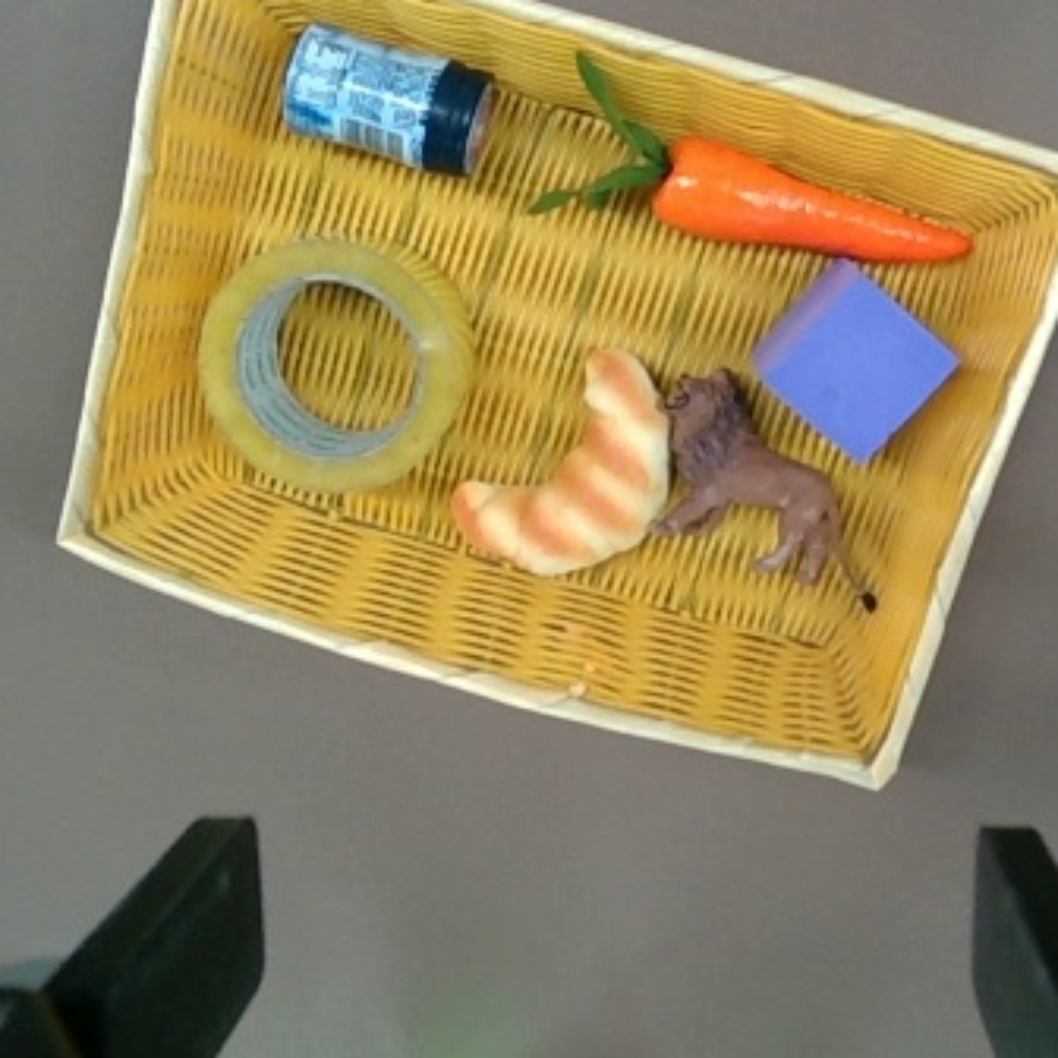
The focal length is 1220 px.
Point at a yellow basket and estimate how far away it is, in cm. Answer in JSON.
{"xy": [678, 643], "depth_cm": 58.6}
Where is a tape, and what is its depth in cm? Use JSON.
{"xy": [278, 436], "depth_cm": 54.0}
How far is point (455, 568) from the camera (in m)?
0.592
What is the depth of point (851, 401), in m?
0.519
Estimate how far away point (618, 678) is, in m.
0.559
